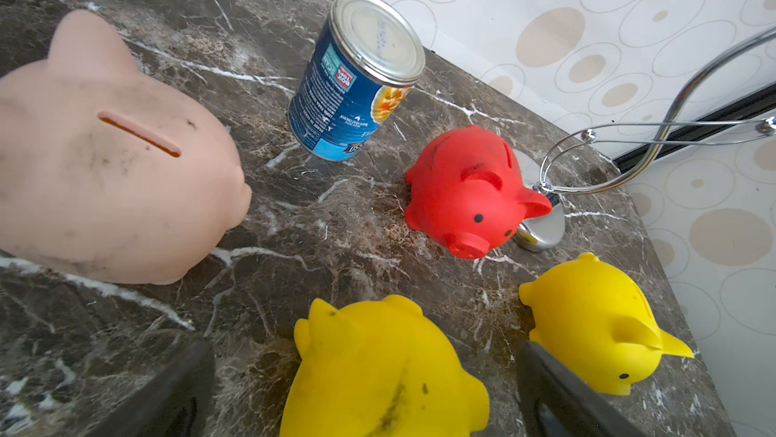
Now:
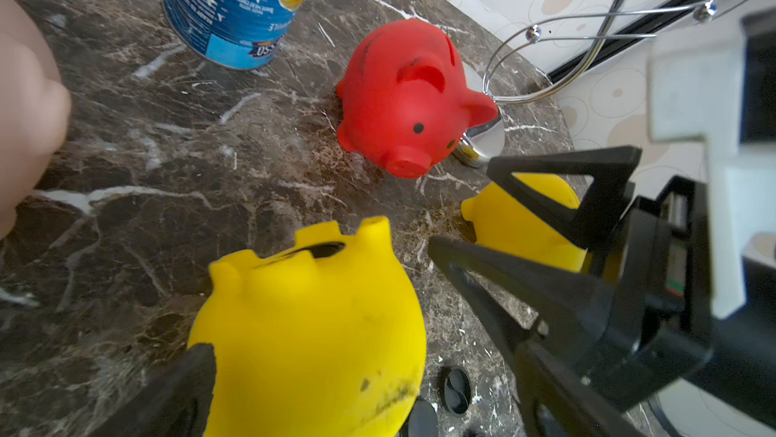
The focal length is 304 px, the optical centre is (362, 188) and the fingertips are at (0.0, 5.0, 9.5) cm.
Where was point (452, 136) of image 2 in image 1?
[509, 226]
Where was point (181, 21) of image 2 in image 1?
[300, 128]
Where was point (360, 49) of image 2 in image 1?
[429, 149]
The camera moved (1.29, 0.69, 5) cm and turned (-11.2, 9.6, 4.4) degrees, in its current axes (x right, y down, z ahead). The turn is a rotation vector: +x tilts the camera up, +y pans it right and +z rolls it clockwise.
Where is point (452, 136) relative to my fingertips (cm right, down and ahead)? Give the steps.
In image 1: (509, 226)
Lens distortion: small, but non-square pixels can throw off triangulation
Depth ≈ 22.9 cm
Right of the camera ≈ 6.8 cm
Down from the camera ≈ -3.7 cm
Offset = (right, down, depth) - fingertips = (6.8, -3.7, 22.9) - (0.0, 5.0, 9.5) = (6.8, -8.7, 13.4) cm
Between the fingers? no
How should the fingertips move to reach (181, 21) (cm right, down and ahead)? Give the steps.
In image 1: (300, 128)
Lens distortion: small
Without the rotation = (300, 128) rotated by (11.2, -9.6, -4.4) degrees = (231, 65)
Disparity in x = 231 - 181 = 50 px
Pixels from centre = 231 - 362 = -131 px
Depth = (focal length · move right - pixels from centre · move ahead) / disparity = (304 · 1.29 - (-131) · 5) / 50 = (392.16 - (-655)) / 50 = 1047.16 / 50 = 20.9 cm
Right of the camera ≈ -12.4 cm
Down from the camera ≈ -10.7 cm
Offset = (right, down, depth) - fingertips = (-12.4, -10.7, 20.9) - (0.0, 5.0, 9.5) = (-12.4, -15.7, 11.4) cm
Between the fingers? no
